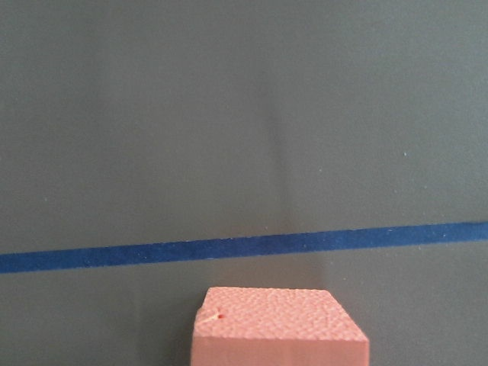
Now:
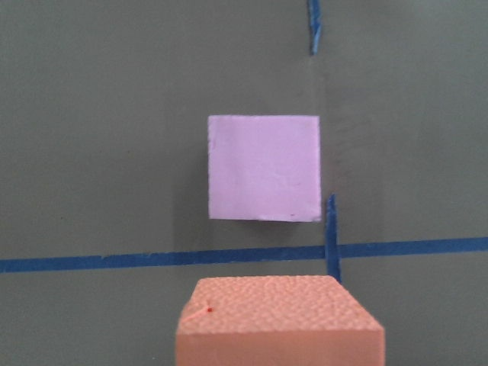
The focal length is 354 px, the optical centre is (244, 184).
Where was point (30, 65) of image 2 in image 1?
out of view
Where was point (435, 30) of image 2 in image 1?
out of view
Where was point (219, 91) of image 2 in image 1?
out of view
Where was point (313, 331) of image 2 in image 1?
moved
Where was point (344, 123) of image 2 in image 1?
out of view
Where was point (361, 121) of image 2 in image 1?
out of view
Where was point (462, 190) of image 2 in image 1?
[103, 159]
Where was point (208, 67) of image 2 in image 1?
out of view
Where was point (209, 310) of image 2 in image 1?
moved
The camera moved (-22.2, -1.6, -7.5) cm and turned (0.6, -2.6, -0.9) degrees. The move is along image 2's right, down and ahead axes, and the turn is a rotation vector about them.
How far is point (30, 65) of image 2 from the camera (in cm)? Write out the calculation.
In image 1: out of view, so can't triangulate
Estimated depth: about 27.7 cm
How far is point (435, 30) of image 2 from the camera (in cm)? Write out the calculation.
In image 1: out of view, so can't triangulate
Estimated depth: about 26.3 cm
